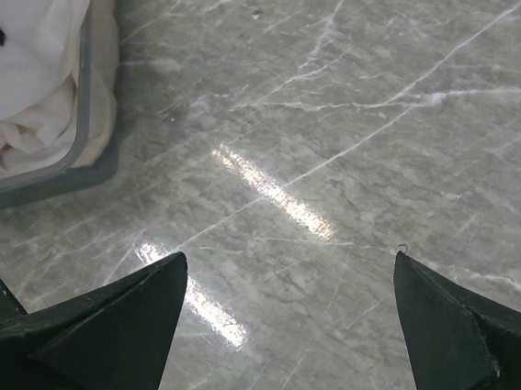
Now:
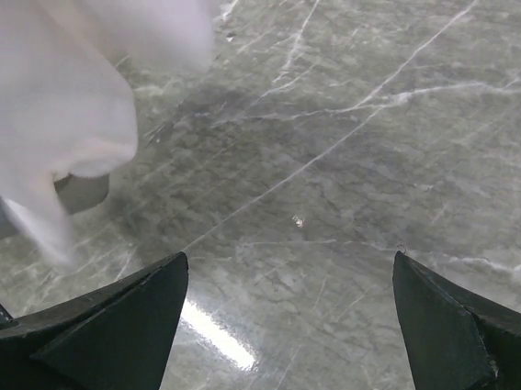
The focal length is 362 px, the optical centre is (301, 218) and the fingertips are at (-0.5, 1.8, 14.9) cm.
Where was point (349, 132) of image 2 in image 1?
[376, 130]
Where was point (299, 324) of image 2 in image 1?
[308, 327]
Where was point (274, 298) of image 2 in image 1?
[284, 298]
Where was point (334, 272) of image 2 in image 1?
[348, 276]
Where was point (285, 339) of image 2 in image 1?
[292, 341]
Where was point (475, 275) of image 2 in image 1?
[496, 294]
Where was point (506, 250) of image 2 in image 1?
out of view
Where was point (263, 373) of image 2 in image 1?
[267, 374]
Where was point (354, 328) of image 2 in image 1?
[365, 337]
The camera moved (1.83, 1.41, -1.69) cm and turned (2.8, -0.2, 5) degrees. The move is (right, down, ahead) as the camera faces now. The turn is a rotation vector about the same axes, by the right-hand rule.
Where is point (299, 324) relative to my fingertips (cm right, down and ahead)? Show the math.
Same point in image 1: (308, 327)
Lens distortion: small
With the camera's turn undone = (308, 327) rotated by (-2.8, 0.2, -5) degrees = (320, 345)
Parallax in x = 320 - 299 = 21 px
Pixels from centre = 320 - 301 = 19 px
Depth = (focal length * move right - pixels from centre * move ahead) / parallax = (362 * 1.83 - 19 * (-1.69)) / 21 = (662.46 - (-32.11)) / 21 = 694.57 / 21 = 33.1 cm
Right of the camera = (x - centre x) * depth / focal length = (299 - 301) * 33.1 / 362 = -0.2 cm
Down from the camera = (y - centre y) * depth / focal length = (324 - 218) * 33.1 / 362 = 9.7 cm
Offset = (right, down, depth) - fingertips = (-0.2, 9.7, 33.1) - (-0.5, 1.8, 14.9) = (0.3, 7.9, 18.2) cm
Between the fingers? no
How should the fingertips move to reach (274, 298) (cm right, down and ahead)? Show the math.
Same point in image 1: (284, 298)
Lens distortion: small
With the camera's turn undone = (284, 298) rotated by (-2.8, 0.2, -5) degrees = (293, 318)
Parallax in y = 318 - 298 = 20 px
Pixels from centre = 318 - 218 = 100 px
Depth = (focal length * move down - pixels from centre * move ahead) / parallax = (362 * 1.41 - 100 * (-1.69)) / 20 = (510.42 - (-169)) / 20 = 679.42 / 20 = 34.0 cm
Right of the camera = (x - centre x) * depth / focal length = (274 - 301) * 34.0 / 362 = -2.5 cm
Down from the camera = (y - centre y) * depth / focal length = (298 - 218) * 34.0 / 362 = 7.5 cm
Offset = (right, down, depth) - fingertips = (-2.5, 7.5, 34.0) - (-0.5, 1.8, 14.9) = (-2.0, 5.7, 19.1) cm
Between the fingers? no
